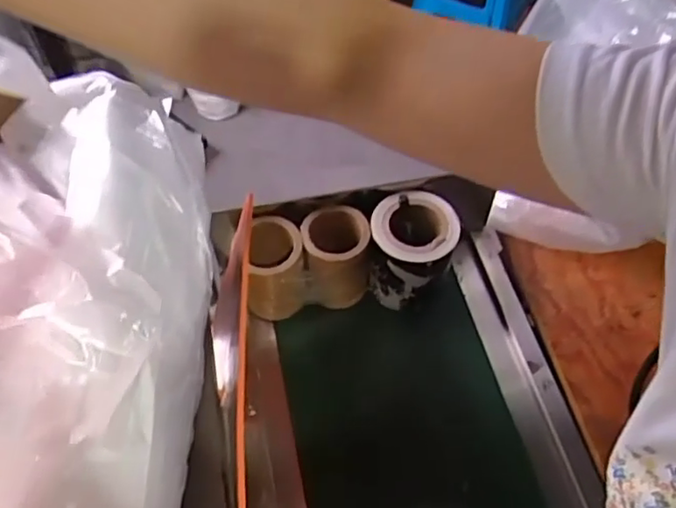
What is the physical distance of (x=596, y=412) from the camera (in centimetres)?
83.8

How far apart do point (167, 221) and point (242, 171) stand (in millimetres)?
281

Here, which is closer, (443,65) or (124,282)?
(443,65)

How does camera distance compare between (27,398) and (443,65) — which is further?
(27,398)

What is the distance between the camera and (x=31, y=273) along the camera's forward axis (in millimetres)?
381

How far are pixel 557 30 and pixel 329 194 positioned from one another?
0.36m

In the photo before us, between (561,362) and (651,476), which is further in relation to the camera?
(561,362)

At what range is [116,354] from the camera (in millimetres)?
419

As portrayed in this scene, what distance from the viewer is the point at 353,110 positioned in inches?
12.52

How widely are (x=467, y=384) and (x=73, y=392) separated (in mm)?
661

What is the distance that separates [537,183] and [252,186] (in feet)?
1.79

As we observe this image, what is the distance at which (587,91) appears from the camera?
27.2cm

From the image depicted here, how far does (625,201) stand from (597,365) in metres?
0.68

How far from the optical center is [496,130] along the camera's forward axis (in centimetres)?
31.0

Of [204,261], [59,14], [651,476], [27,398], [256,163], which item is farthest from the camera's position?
[256,163]

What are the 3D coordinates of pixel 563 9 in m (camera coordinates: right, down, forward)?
(0.279, -0.303, 0.750)

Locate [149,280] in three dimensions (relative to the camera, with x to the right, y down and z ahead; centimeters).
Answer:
(-14.4, 2.0, 46.3)

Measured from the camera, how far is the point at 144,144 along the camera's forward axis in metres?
0.54

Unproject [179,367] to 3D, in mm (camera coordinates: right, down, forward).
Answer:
(-116, 83, 443)

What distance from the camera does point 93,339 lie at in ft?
1.36

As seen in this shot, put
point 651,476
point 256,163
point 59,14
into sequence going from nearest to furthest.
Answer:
point 59,14
point 651,476
point 256,163

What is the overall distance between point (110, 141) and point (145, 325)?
0.18 meters

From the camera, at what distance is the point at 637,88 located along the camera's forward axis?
26.7cm
